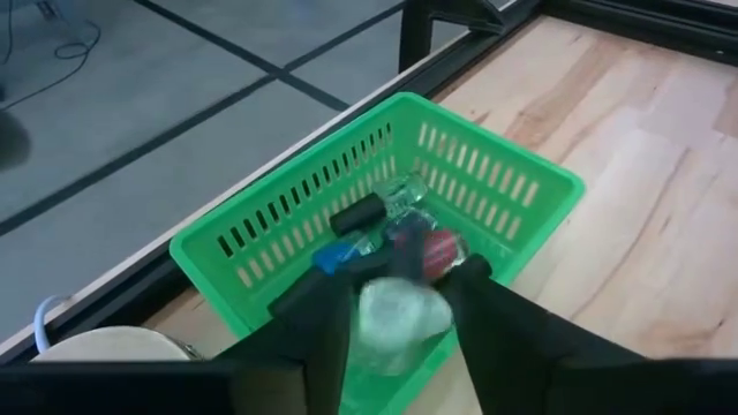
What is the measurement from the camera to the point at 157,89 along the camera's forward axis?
6.421 feet

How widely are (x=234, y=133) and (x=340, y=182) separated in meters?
1.637

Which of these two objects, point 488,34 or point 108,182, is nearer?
point 488,34

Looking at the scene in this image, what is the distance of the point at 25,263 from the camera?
1309 mm

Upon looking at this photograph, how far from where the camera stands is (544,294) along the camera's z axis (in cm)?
19.8

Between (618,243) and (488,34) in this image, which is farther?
(488,34)

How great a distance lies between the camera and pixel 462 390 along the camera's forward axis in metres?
0.169

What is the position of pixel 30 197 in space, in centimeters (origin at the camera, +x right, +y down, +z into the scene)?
(-139.1, -5.5, 150.8)

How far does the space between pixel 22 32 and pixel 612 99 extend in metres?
3.370

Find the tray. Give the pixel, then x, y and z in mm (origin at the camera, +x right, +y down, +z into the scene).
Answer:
(462,183), at (53, -16, 218)

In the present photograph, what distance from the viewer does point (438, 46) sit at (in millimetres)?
372

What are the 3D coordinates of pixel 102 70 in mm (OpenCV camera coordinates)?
(-1529, -798, 2098)

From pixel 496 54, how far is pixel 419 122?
7.58 inches

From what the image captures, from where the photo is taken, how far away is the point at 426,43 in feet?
1.247

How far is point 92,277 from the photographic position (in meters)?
1.261

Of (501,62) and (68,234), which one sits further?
(68,234)

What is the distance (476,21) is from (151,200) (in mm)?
1489

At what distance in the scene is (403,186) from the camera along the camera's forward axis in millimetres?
233
